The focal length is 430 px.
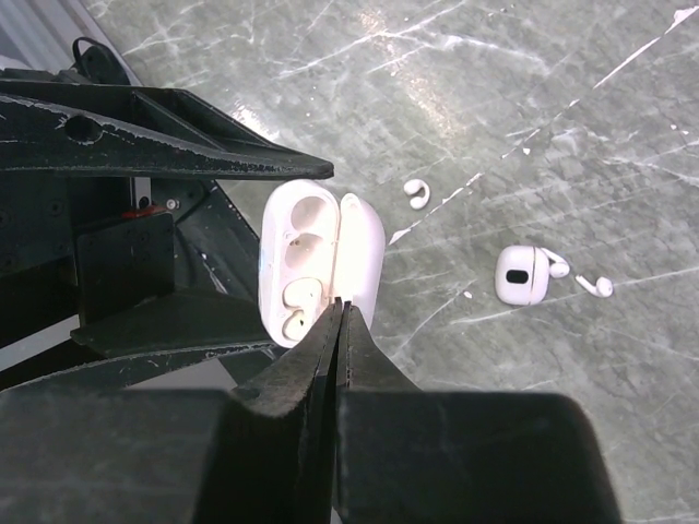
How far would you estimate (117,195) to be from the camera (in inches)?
7.29

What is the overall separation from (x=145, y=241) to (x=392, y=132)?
27.6 centimetres

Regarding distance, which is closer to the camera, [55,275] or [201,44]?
[55,275]

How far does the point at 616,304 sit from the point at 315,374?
392 millimetres

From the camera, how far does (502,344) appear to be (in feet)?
1.353

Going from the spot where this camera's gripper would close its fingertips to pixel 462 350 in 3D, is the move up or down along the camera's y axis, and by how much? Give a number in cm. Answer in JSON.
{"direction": "down", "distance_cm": 7.1}

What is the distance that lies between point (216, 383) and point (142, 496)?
1.560ft

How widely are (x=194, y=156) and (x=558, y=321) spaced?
1.204ft

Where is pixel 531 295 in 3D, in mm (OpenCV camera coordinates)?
(155, 32, 381)

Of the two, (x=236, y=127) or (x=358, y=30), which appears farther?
(x=358, y=30)

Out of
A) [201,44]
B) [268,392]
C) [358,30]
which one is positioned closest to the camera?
[268,392]

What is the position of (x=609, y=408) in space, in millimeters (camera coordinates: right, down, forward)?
(238, 141, 401)

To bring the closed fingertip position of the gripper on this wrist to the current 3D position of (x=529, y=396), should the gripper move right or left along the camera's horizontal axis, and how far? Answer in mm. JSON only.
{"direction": "right", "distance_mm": 19}

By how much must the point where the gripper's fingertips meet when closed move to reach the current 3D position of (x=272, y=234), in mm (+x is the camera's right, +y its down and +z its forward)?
(-25, -28, 5)

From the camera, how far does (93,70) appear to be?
440mm

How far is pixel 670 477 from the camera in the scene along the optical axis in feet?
1.306

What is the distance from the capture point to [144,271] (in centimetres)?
19.5

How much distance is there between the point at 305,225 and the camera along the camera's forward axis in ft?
0.515

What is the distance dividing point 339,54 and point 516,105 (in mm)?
173

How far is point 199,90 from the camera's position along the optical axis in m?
0.439

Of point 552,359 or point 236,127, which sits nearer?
point 236,127

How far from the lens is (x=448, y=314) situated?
0.418 metres

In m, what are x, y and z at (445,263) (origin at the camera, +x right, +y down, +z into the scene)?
(0.084, 0.004, 0.414)

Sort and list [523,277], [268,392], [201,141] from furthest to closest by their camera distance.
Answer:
[523,277] → [201,141] → [268,392]

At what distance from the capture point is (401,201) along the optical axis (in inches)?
16.33

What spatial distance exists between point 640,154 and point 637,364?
19.0cm

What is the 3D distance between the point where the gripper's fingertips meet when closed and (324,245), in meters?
0.027
